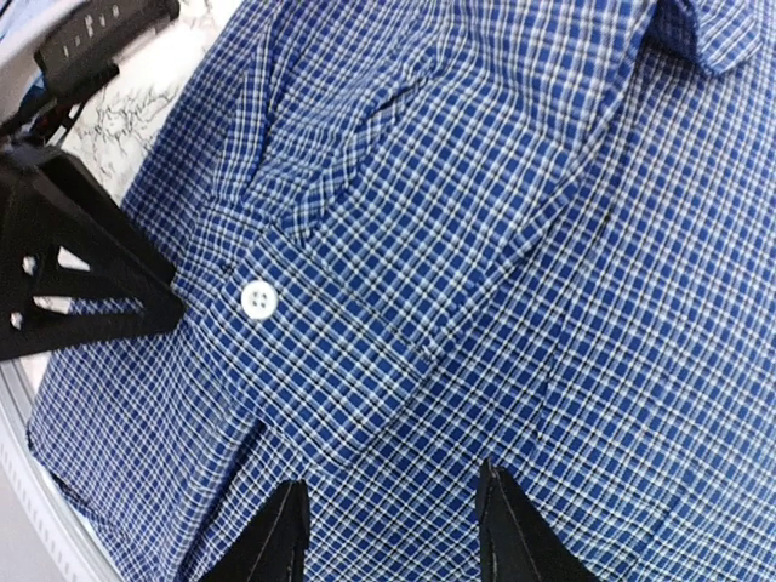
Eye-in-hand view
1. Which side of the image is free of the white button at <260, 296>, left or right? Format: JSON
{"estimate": "right"}
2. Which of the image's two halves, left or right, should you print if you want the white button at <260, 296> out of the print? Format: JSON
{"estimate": "right"}
